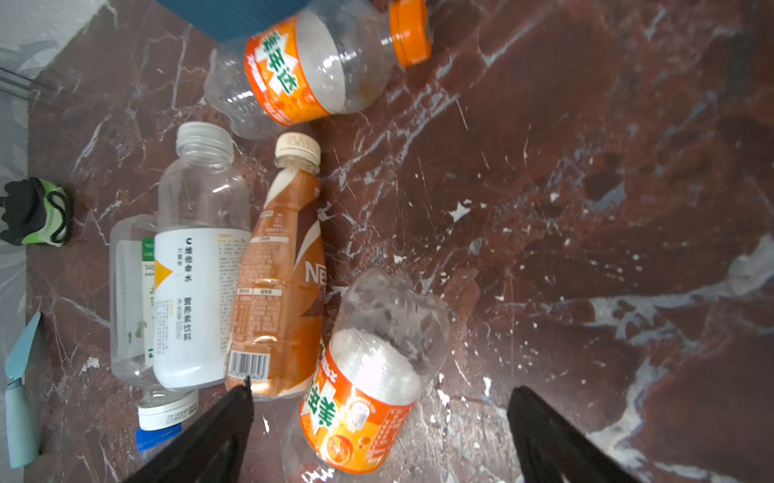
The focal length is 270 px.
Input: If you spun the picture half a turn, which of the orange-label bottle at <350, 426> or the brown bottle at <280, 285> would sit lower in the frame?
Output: The brown bottle
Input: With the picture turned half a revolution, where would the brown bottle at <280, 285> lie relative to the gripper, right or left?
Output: Right
